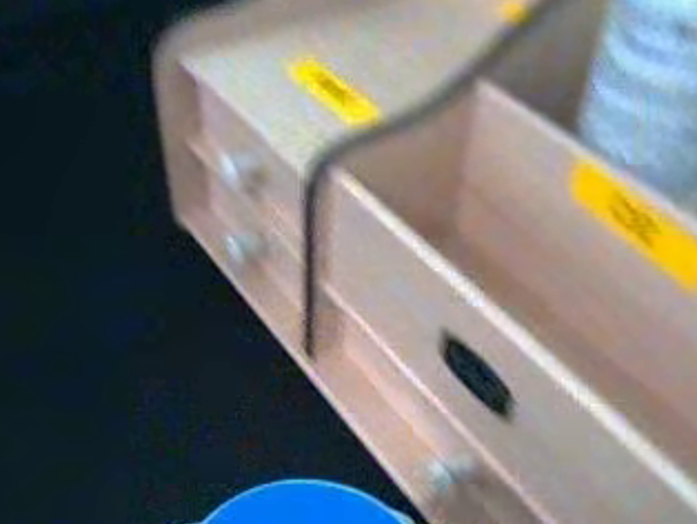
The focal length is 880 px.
What's the camera depth reading for the spot at pixel (644, 318)? Answer: 10.5 inches
Determine the distance from the spot at pixel (267, 245) to the spot at pixel (296, 163). Answer: 2.4 inches
distance from camera to the spot at pixel (267, 245)? Answer: 13.9 inches
When you look at this photo, can you tell me which of the two, the spot at pixel (385, 500) or the spot at pixel (429, 258), is positioned farther away from the camera that took it? Answer: The spot at pixel (385, 500)
What's the camera's distance to the spot at pixel (296, 163)? Answer: 11.8 inches
What's the distance from my viewpoint to the spot at pixel (438, 482)? Answer: 10.8 inches
